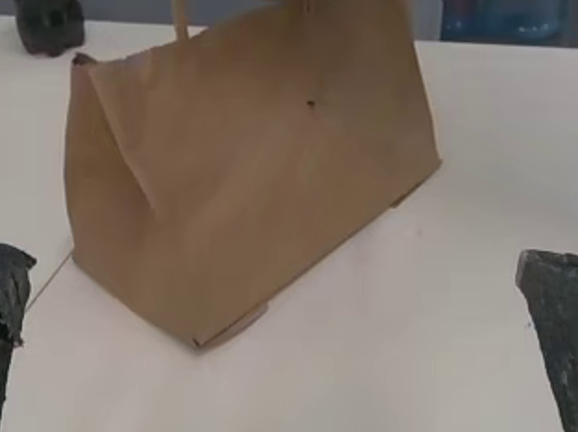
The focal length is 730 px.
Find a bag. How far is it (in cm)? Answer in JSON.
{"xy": [233, 152], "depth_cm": 34.7}
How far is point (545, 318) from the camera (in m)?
0.095
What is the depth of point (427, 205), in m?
0.413
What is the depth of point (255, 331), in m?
0.355
